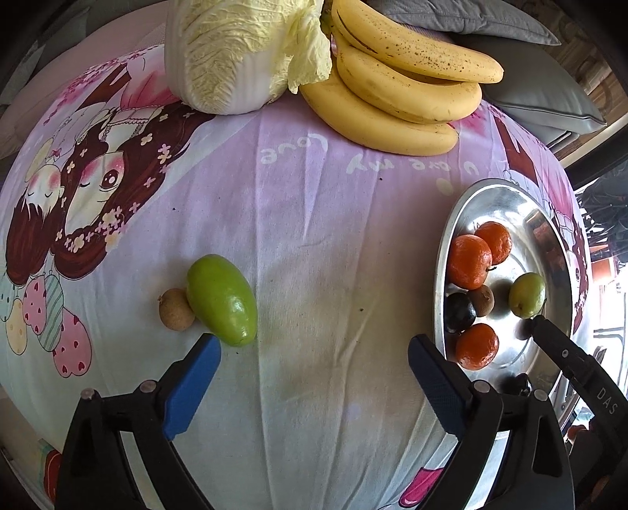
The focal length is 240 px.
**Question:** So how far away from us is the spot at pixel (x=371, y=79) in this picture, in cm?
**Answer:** Depth: 12.6cm.

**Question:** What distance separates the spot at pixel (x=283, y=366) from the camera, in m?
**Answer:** It's 0.139m away.

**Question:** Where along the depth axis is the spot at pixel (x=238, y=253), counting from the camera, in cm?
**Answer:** Roughly 14.9cm.

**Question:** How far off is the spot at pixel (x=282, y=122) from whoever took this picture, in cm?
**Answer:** The spot at pixel (x=282, y=122) sits about 17.0cm away.

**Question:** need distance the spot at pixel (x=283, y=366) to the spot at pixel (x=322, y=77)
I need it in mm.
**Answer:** Around 175mm, point to point.

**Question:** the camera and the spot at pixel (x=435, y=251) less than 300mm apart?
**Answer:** yes

